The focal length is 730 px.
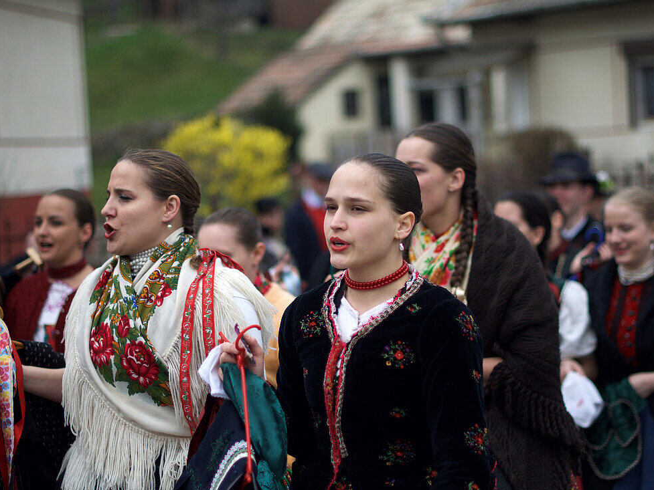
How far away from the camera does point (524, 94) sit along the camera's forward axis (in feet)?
51.3

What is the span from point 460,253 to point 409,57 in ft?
62.6

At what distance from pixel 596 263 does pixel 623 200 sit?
1.75 feet

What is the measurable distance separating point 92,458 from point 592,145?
1305cm

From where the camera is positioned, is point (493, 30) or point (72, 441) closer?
point (72, 441)

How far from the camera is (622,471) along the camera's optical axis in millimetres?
3845

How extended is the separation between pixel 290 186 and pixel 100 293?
17667 millimetres

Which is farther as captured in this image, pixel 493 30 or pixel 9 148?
pixel 493 30

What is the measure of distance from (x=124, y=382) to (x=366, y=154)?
4.22 ft

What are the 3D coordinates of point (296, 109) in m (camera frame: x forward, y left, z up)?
(21.51, 0.88, 3.98)

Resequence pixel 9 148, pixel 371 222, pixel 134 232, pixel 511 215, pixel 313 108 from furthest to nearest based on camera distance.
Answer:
1. pixel 313 108
2. pixel 9 148
3. pixel 511 215
4. pixel 134 232
5. pixel 371 222

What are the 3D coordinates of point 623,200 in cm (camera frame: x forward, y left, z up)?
(423, -172, 26)

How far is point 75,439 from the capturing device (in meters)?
3.02

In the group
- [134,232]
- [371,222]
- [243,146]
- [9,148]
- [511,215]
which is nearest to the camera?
[371,222]

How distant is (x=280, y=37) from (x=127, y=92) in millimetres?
9773

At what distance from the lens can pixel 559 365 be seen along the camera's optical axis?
3009 mm

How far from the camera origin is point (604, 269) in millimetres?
4414

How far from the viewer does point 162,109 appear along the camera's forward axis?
27952mm

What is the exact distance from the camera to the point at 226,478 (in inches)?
93.6

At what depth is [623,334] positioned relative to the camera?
4094 mm

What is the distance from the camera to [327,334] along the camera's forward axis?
7.77 feet

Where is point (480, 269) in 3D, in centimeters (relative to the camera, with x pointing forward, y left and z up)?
(304, -64, -10)

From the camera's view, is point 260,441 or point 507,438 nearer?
point 260,441
